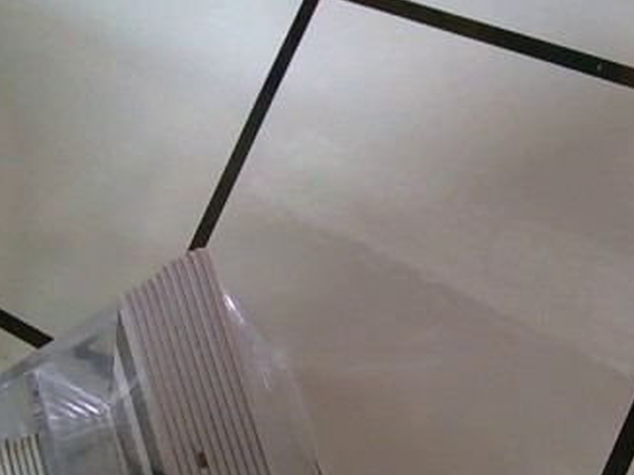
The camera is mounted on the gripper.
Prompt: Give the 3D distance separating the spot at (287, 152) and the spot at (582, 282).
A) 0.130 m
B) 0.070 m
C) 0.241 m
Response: B) 0.070 m

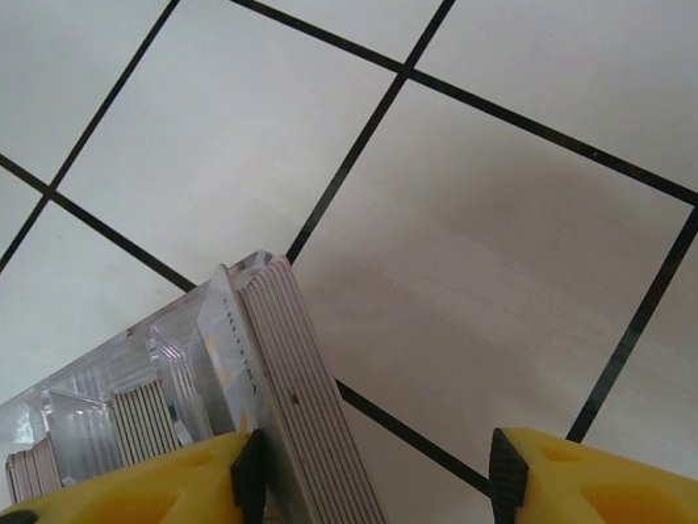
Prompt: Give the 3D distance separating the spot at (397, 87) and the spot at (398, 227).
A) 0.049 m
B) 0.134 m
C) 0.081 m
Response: A) 0.049 m

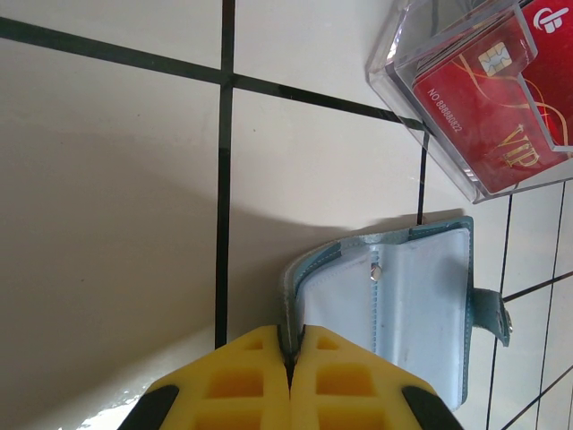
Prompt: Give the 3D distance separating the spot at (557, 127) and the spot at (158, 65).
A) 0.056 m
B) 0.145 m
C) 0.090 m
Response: B) 0.145 m

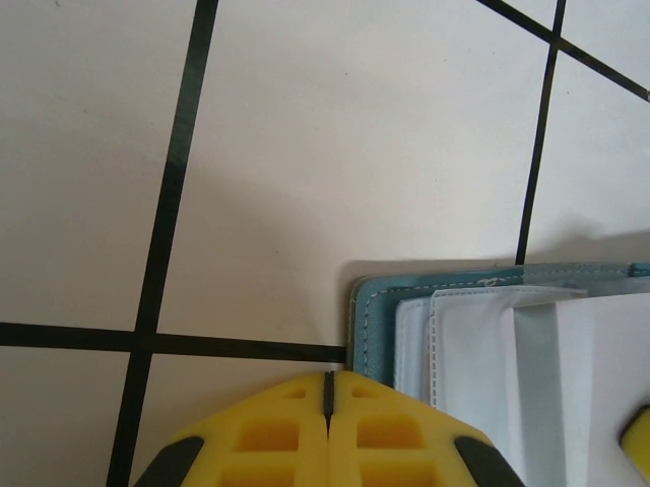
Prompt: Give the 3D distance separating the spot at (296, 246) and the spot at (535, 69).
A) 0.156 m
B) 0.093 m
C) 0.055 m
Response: B) 0.093 m

